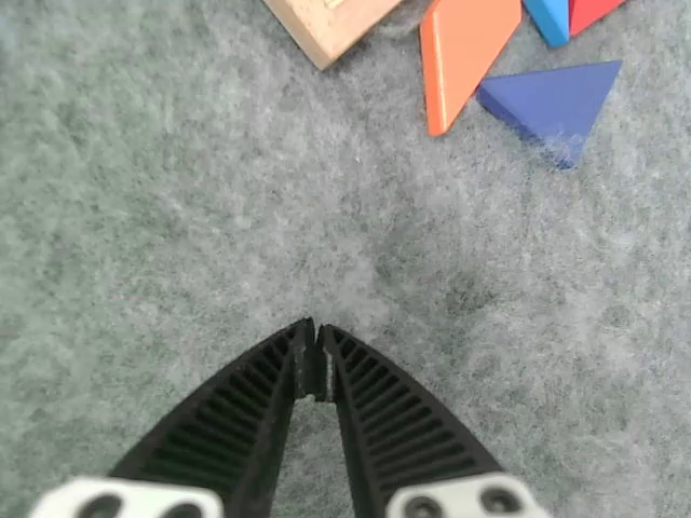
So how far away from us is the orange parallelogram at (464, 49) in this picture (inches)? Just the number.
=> 5.7
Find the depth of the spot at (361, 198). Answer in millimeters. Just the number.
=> 141
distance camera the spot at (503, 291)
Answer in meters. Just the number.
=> 0.166
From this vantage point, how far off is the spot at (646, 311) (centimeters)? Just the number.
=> 19.8
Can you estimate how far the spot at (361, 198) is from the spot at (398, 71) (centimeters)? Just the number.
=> 4.0
